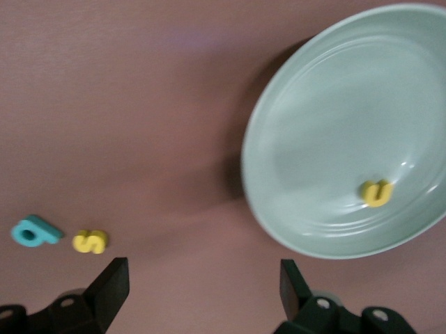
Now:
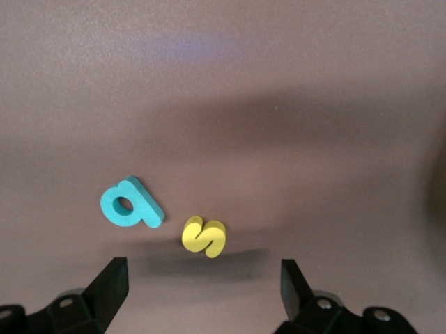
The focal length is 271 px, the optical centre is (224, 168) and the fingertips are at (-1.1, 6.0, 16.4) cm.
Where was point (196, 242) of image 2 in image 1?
[84, 247]
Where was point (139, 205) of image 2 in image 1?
[40, 232]
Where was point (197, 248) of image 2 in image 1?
[86, 250]
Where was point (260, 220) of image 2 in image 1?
[126, 223]
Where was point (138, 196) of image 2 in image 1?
[35, 227]
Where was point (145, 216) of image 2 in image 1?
[46, 238]
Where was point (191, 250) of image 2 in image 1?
[83, 252]
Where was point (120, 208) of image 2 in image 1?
[26, 236]
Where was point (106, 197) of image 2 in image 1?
[14, 231]
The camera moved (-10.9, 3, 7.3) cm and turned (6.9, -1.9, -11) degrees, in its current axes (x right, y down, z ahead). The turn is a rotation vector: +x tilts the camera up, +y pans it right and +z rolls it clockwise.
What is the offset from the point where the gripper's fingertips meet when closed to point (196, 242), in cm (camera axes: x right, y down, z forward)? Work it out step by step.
In image 1: (84, 247)
Lens distortion: small
With the camera's turn undone = (84, 247) rotated by (-6.9, 1.9, 11) degrees = (74, 253)
Parallax in x = 74 − 196 = -122 px
Pixels from centre = 74 − 224 = -150 px
Depth = (focal length × move right − pixels from centre × move ahead) ÷ parallax = (271 × (-10.9) − (-150) × 7.3) ÷ (-122) = (-2953.9 − (-1095)) ÷ (-122) = -1858.9 ÷ (-122) = 15.2 cm
Right of the camera = (x − centre x) × depth ÷ focal length = (196 − 224) × 15.2 ÷ 271 = -1.6 cm
Down from the camera = (y − centre y) × depth ÷ focal length = (242 − 168) × 15.2 ÷ 271 = 4.2 cm
From the fingertips = (right, down, depth) − fingertips = (-1.6, 4.2, 15.2) − (-1.1, 6.0, 16.4) = (-0.5, -1.8, -1.2) cm
Between the fingers? no
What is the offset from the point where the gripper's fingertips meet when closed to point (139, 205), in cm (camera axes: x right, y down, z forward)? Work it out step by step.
In image 1: (40, 232)
Lens distortion: small
With the camera's turn undone = (40, 232) rotated by (-6.9, 1.9, 11) degrees = (36, 229)
Parallax in x = 36 − 139 = -103 px
Pixels from centre = 36 − 224 = -188 px
Depth = (focal length × move right − pixels from centre × move ahead) ÷ parallax = (271 × (-10.9) − (-188) × 7.3) ÷ (-103) = (-2953.9 − (-1372.4)) ÷ (-103) = -1581.5 ÷ (-103) = 15.4 cm
Right of the camera = (x − centre x) × depth ÷ focal length = (139 − 224) × 15.4 ÷ 271 = -4.8 cm
Down from the camera = (y − centre y) × depth ÷ focal length = (205 − 168) × 15.4 ÷ 271 = 2.1 cm
From the fingertips = (right, down, depth) − fingertips = (-4.8, 2.1, 15.4) − (-1.1, 6.0, 16.4) = (-3.7, -3.9, -1.0) cm
Between the fingers? no
